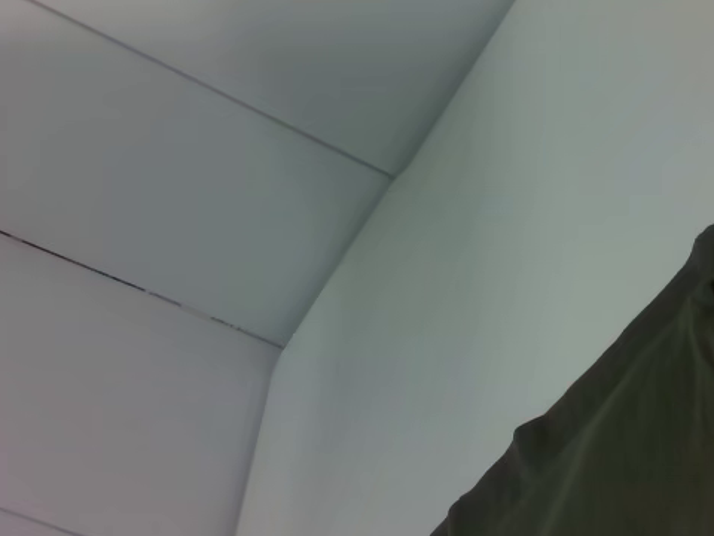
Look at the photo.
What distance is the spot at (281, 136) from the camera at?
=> 112 cm.
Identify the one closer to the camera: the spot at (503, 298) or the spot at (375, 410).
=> The spot at (503, 298).
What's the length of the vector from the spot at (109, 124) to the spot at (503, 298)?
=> 66 cm.
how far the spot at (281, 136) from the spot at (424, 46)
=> 22 cm.
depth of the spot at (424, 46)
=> 102 cm.
